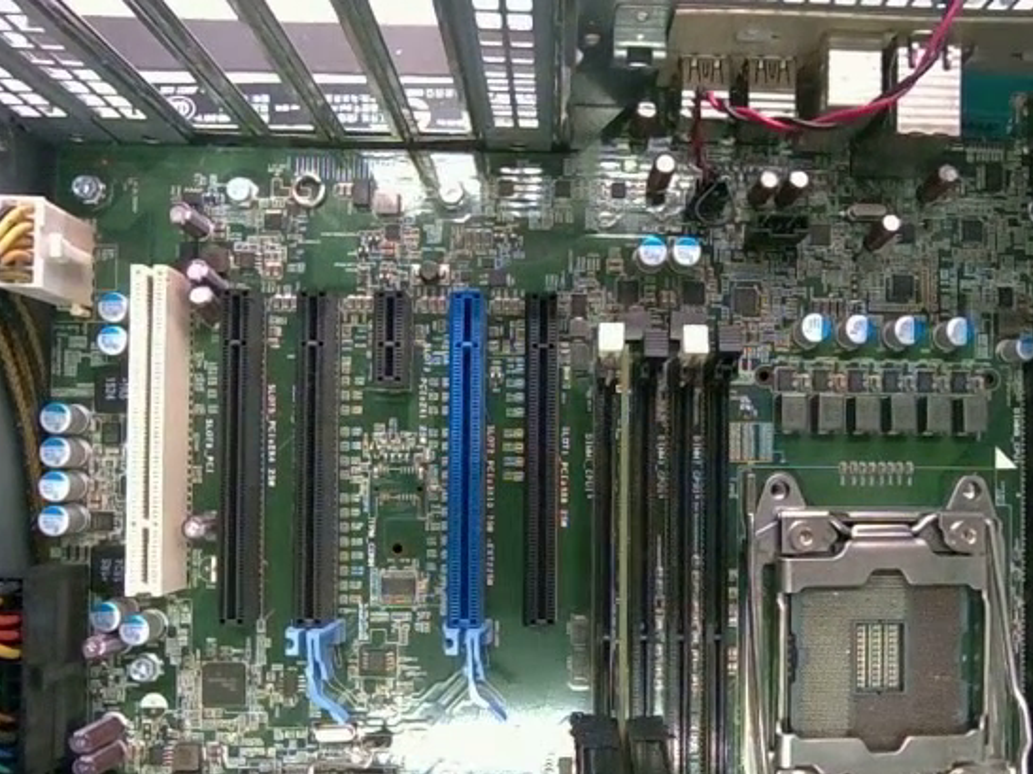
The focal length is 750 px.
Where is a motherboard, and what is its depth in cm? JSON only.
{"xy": [491, 448], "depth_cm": 21.0}
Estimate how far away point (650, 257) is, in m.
0.20
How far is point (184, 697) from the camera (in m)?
0.20
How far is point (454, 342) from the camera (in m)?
0.20
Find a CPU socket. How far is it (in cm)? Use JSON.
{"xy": [880, 688], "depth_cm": 21.0}
